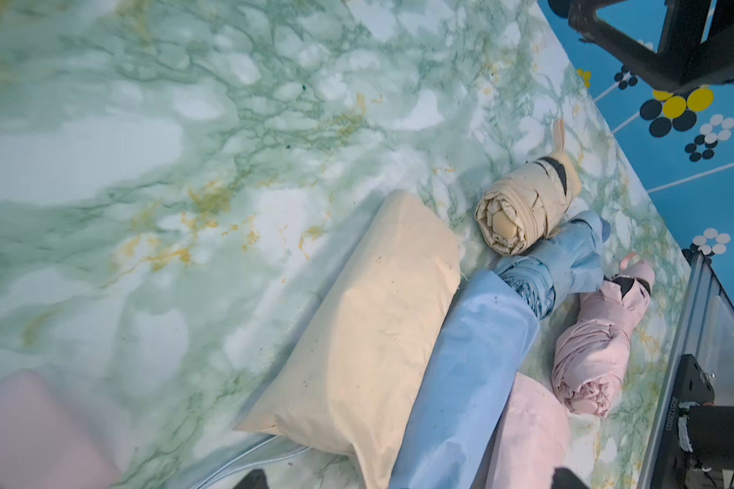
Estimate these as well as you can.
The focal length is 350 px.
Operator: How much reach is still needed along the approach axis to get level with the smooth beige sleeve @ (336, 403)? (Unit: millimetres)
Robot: 72 mm
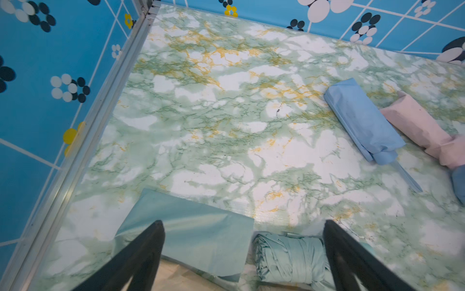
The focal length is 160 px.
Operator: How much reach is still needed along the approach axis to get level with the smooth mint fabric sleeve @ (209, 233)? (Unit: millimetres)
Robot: 79 mm
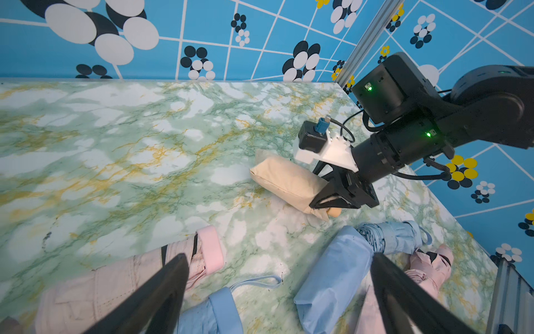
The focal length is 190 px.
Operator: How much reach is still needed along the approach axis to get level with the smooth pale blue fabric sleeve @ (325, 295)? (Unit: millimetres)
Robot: 81 mm
